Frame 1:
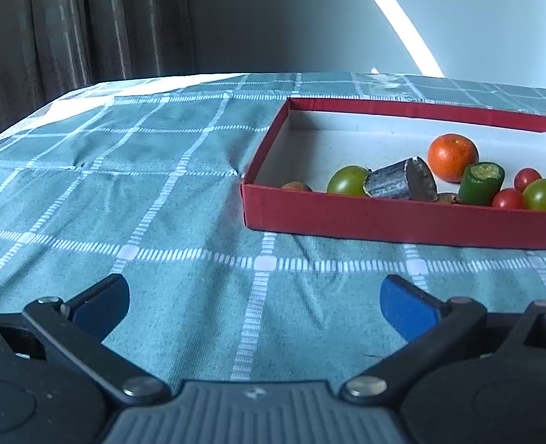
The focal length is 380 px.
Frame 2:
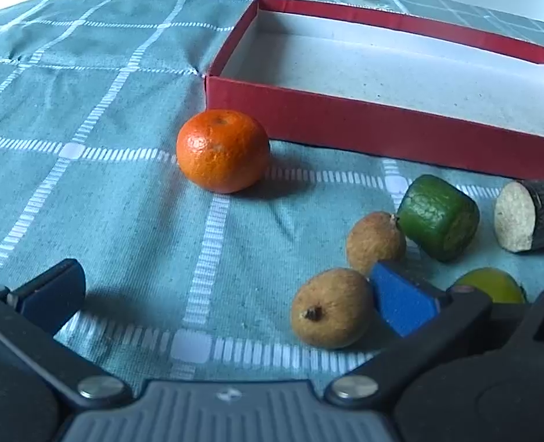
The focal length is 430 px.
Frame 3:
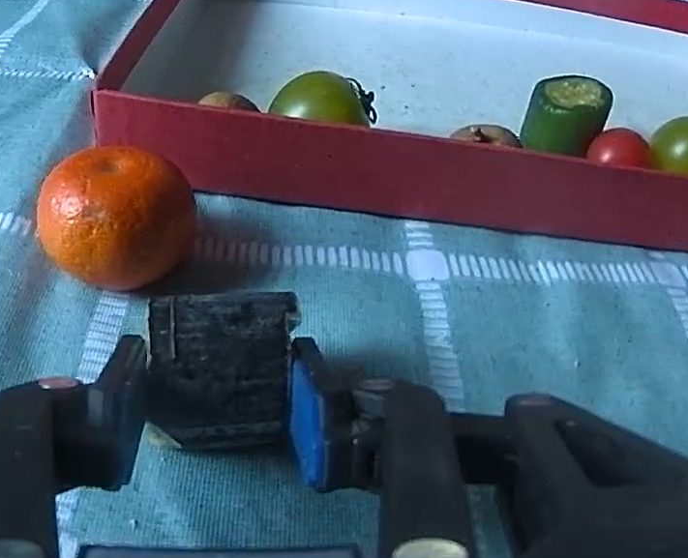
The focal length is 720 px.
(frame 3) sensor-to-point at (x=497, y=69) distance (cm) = 33.1
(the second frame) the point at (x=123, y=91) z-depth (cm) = 27.1
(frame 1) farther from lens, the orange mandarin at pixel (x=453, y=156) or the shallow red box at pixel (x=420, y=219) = orange mandarin
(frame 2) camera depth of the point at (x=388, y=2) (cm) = 50.9
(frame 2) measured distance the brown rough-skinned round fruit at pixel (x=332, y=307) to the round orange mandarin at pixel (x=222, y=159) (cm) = 8.7
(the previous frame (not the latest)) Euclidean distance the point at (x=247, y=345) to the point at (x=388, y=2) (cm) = 51.4
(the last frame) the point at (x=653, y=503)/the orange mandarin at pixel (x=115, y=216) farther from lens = orange mandarin at pixel (x=115, y=216)
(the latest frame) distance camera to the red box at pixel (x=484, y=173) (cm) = 22.1
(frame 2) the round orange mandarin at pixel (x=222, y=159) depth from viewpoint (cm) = 19.1
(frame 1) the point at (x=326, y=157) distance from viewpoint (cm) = 33.3
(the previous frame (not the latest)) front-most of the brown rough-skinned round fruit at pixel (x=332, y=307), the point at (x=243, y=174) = brown rough-skinned round fruit at pixel (x=332, y=307)
